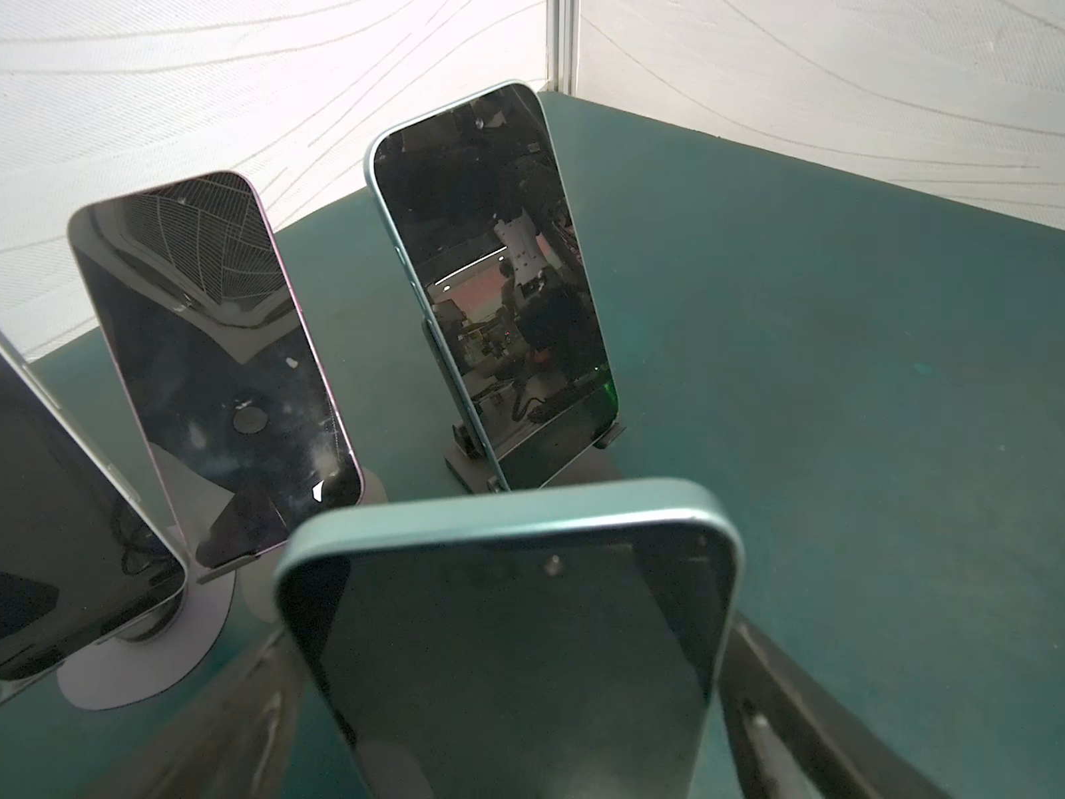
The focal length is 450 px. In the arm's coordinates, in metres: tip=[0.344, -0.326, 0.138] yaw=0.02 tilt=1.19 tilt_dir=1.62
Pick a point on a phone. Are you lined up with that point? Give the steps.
Phone: at (464, 170)
Where the gripper would land, going straight down: (503, 641)
Gap right in the image ≈ -0.009 m
Gap up in the image ≈ 0.128 m
Image right, in the arm's axes = (cos(yaw), sin(yaw)) = (cos(0.02), sin(0.02)) = (1.000, 0.020)
Image up, in the arm's axes = (-sin(yaw), cos(yaw)) = (-0.020, 1.000)
Move = gap right × image right + gap up × image up = -0.009 × (1.000, 0.020) + 0.128 × (-0.020, 1.000) = (-0.012, 0.128) m
Target = tip + move = (0.344, -0.326) + (-0.012, 0.128) = (0.332, -0.198) m
Distance to move = √((-0.012)² + 0.128²) = 0.129 m
Lined up (within 0.02 m)? 0.129 ≥ 0.02, so no
